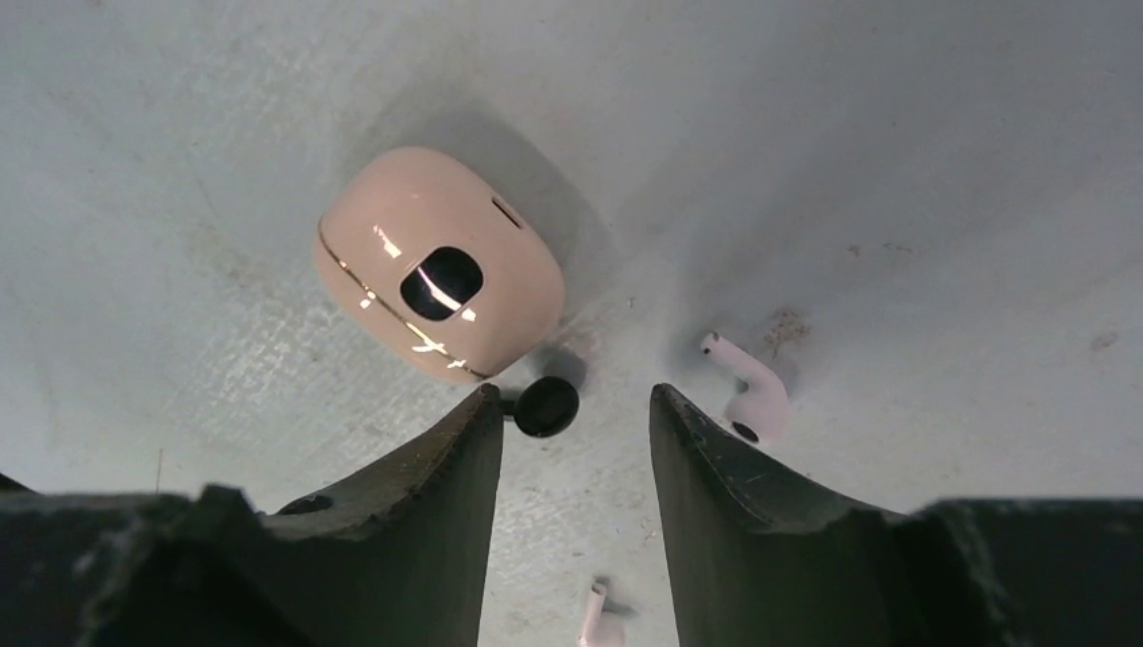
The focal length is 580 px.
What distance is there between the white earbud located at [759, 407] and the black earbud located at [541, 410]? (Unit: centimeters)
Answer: 5.5 centimeters
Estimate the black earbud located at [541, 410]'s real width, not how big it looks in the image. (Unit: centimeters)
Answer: 1.8 centimeters
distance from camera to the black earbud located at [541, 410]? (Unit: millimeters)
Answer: 154 millimeters
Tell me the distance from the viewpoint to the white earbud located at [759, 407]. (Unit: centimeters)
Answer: 14.2 centimeters
